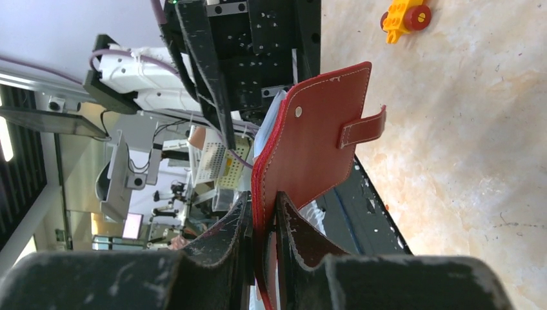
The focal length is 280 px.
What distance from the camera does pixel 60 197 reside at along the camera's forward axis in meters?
4.134

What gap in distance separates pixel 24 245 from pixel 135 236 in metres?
1.551

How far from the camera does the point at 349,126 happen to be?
0.193 meters

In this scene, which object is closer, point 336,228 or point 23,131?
point 336,228

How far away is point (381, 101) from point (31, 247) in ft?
16.905

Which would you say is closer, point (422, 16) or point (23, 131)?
point (422, 16)

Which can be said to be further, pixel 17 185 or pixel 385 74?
pixel 17 185

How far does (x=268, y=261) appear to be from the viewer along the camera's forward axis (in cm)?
12.6

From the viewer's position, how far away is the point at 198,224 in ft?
11.606

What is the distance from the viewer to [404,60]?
348mm

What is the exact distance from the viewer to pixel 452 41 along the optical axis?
286 millimetres

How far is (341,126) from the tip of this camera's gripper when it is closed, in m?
0.076

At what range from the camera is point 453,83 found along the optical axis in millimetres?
276

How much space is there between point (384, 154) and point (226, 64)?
0.227 metres

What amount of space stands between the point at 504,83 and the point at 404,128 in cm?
10.8

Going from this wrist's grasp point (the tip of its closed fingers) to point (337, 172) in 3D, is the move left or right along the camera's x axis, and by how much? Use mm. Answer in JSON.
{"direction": "right", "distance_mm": 52}

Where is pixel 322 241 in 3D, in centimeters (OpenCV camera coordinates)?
(1.4, 2.5, 8.1)

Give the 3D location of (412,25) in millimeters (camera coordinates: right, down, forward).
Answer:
(160, -151, 317)

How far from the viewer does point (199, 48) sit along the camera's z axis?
0.212m

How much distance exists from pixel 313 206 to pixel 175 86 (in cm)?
30.6

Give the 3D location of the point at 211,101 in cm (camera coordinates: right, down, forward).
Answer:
(-5.4, -4.9, 24.3)

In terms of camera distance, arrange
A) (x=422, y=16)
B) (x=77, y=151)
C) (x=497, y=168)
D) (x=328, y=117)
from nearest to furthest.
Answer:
(x=328, y=117)
(x=497, y=168)
(x=422, y=16)
(x=77, y=151)

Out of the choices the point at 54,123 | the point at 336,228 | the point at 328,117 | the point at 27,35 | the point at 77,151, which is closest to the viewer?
the point at 328,117

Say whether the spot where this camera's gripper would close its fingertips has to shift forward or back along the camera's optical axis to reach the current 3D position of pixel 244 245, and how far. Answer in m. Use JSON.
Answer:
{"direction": "back", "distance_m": 0.071}

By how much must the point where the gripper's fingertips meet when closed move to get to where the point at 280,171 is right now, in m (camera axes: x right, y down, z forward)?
(0.008, -0.013, 0.000)

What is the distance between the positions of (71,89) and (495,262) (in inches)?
37.41

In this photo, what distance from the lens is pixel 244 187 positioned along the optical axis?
0.968 meters
